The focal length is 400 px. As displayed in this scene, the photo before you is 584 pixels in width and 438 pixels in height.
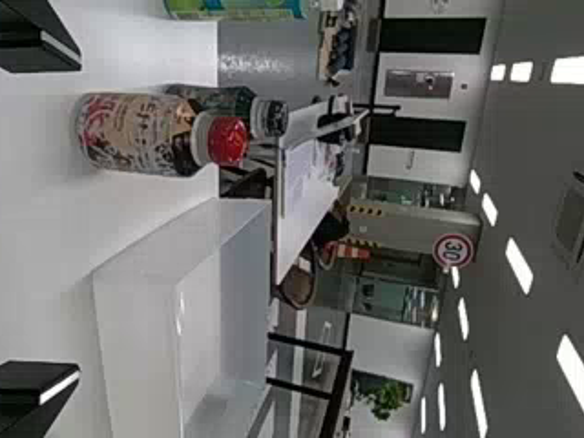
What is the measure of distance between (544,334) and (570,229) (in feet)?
3.91

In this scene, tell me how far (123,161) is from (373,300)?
12207 millimetres

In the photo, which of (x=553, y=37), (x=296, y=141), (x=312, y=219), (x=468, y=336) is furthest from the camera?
(x=468, y=336)

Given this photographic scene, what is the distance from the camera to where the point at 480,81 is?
9.57 metres

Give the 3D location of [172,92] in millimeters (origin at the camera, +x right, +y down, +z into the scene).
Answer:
(-128, -136, 415)

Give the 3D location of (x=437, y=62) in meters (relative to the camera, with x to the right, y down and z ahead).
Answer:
(3.506, -3.802, 9.719)

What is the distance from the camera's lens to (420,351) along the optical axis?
1143.1 centimetres

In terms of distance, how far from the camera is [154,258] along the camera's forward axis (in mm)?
370

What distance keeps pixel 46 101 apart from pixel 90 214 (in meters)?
0.10

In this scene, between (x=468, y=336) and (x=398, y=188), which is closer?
(x=468, y=336)

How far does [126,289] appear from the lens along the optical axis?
13.41 inches

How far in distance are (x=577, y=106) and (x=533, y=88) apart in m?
1.87

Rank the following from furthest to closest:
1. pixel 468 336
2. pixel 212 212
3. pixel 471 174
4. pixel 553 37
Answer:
pixel 471 174 → pixel 468 336 → pixel 553 37 → pixel 212 212

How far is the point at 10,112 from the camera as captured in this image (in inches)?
10.02

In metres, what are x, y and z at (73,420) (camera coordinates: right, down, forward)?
(-0.205, 0.190, 0.358)

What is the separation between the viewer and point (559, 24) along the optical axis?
5.34 m

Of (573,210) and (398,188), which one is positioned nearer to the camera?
(573,210)

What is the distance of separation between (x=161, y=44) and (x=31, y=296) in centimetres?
27.5

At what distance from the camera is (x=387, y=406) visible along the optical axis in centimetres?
1065.0

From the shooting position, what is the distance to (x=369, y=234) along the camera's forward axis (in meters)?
8.84

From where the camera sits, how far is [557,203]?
14.678 ft

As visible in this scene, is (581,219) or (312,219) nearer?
(312,219)

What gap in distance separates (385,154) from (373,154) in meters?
0.34
